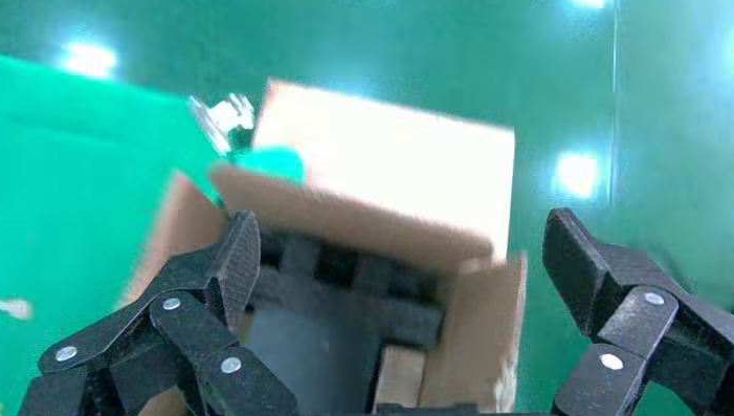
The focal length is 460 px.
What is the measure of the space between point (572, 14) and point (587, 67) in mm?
74

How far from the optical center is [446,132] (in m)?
0.519

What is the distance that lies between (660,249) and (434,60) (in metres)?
0.369

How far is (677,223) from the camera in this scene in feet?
1.872

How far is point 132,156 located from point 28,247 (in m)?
0.139

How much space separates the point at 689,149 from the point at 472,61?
1.016 ft

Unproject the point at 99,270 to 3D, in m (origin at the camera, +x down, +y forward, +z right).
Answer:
(0.066, 0.486, -0.282)

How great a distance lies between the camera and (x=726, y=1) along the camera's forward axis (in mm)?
616

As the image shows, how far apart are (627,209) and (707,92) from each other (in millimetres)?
205

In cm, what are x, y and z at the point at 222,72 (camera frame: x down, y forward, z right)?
(-15.5, 52.2, -16.6)

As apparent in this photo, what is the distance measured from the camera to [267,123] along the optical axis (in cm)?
50.6

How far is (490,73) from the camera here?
0.561 meters

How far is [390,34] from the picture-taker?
1.809ft

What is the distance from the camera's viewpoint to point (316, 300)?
17.21 inches

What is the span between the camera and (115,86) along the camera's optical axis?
1.657 ft

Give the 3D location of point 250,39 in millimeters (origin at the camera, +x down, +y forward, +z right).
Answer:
(-198, 531, -136)

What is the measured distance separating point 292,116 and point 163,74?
0.155 meters

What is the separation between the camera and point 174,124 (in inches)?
20.04
